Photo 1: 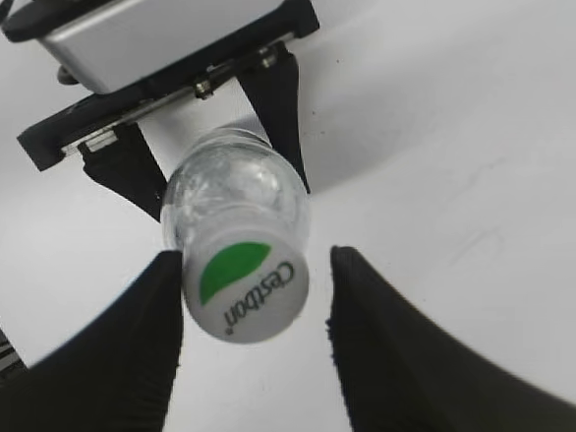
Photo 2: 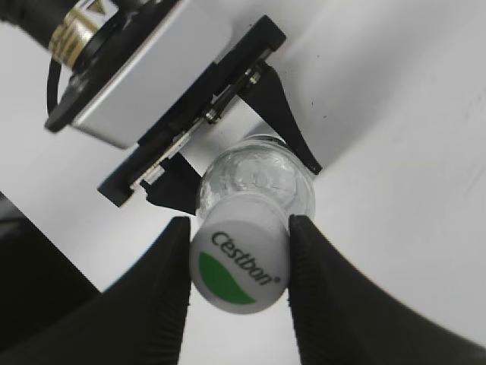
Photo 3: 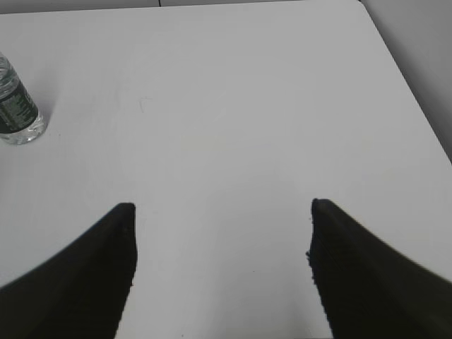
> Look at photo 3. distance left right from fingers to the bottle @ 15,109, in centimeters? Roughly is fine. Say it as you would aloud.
left by twenty-three centimetres
